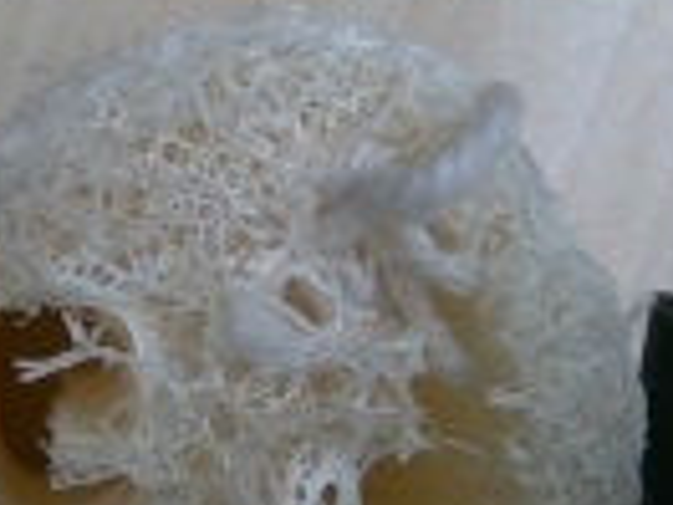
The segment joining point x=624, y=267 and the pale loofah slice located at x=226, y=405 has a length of 4.0 inches.
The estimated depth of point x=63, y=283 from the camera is 2.6 inches.
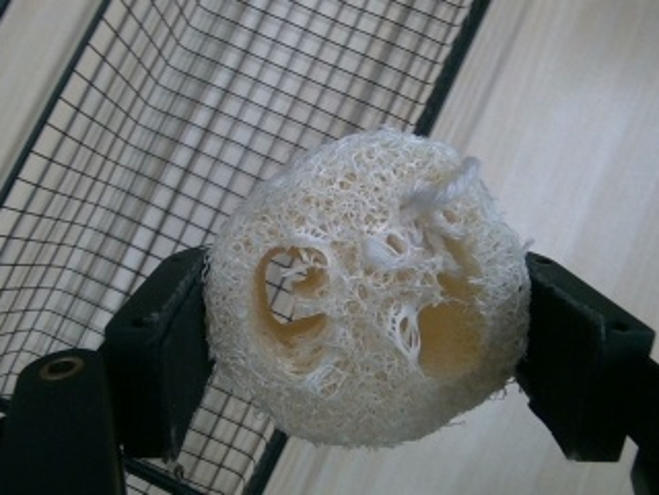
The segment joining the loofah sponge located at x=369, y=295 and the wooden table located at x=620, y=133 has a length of 10.5 inches.
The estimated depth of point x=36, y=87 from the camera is 10.1 inches.
